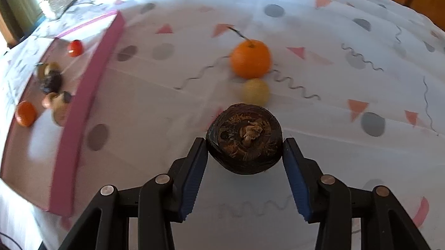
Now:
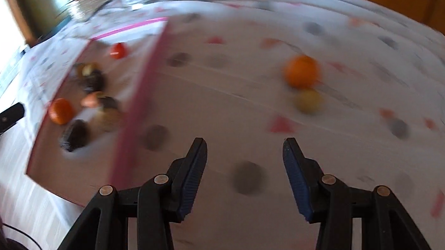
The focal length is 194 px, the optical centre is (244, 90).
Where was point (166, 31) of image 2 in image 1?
[116, 25]
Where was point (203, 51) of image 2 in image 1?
[151, 42]
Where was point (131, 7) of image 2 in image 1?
[96, 1]
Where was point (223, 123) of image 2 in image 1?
[160, 120]
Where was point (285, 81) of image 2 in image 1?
[231, 71]
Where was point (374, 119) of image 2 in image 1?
[339, 113]
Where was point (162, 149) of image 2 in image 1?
[103, 148]
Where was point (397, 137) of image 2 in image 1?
[368, 134]
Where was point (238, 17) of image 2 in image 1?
[193, 3]
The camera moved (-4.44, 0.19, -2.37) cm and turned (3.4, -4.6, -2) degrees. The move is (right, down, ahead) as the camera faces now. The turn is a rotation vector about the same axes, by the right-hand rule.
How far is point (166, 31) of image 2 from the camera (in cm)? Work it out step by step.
In image 1: (116, 25)
Lens distortion: too large to triangulate
Estimated depth ~ 27.9 cm
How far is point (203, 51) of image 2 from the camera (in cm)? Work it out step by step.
In image 1: (151, 42)
Lens distortion: too large to triangulate
Estimated depth ~ 26.6 cm
